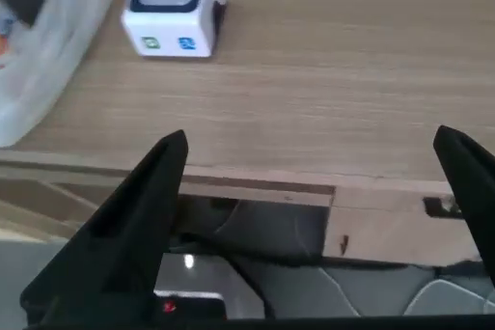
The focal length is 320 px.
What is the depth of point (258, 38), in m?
0.39
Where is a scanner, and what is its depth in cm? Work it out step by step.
Position in the image: (174, 21)
Endpoints: (122, 20), (222, 20)
Apparent span = 222 - 122 = 100 px
Real span ≈ 10.8 cm
Depth = focal length * real span / apparent span = 320 * 10.8 / 100 = 34.6 cm
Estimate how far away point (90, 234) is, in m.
0.08
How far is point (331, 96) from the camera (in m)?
0.34
